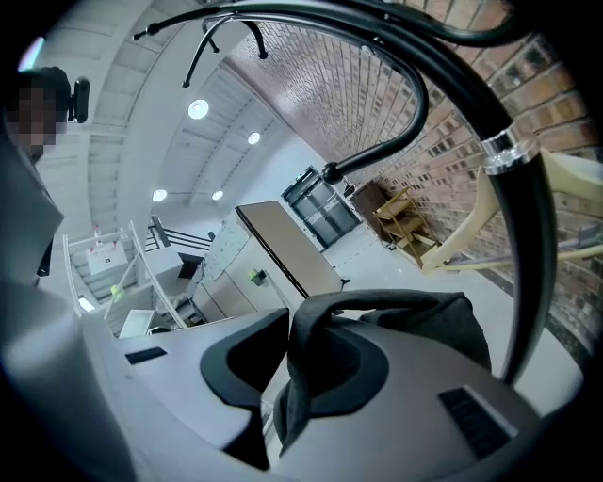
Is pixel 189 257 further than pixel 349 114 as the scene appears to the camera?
Yes

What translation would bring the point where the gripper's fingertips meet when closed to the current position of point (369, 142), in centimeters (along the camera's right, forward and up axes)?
(63.5, 95.6, 92.5)

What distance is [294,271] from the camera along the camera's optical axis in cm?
156.1

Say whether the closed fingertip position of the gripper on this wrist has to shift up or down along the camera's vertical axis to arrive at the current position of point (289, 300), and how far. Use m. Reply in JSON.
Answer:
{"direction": "down", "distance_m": 0.654}

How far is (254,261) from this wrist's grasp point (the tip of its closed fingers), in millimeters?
1595

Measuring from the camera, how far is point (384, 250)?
2071 mm

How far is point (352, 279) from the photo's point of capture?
82.35 inches

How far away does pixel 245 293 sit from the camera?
6.040 feet

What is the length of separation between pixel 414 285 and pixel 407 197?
0.85 m

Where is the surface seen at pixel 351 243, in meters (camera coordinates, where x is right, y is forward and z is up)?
(1.434, 3.799, -0.110)

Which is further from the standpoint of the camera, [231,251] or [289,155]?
[289,155]

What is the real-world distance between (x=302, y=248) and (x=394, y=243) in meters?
1.22

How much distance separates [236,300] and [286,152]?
5389mm

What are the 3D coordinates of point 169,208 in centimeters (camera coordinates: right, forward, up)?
(-505.0, 429.6, 119.4)

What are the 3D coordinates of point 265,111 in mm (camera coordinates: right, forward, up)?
(-1286, 4155, 4749)

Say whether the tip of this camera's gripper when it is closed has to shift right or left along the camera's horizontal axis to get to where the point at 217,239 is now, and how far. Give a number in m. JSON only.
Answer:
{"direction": "left", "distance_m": 1.113}

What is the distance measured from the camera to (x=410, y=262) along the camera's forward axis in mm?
1369

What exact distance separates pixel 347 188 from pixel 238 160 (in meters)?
4.87

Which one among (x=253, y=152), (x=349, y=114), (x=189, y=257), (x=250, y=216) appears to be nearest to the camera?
(x=349, y=114)

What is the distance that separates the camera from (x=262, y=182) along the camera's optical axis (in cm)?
565.8

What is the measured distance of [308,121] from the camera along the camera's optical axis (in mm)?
2124

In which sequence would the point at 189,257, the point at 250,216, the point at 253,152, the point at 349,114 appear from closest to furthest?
the point at 349,114, the point at 250,216, the point at 189,257, the point at 253,152

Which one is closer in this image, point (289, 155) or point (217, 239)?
point (217, 239)

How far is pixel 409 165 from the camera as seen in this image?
79.2 cm

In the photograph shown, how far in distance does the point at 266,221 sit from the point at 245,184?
5.13 meters

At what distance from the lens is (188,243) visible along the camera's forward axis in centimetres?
378.8

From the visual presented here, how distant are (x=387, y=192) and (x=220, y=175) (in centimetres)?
626.9
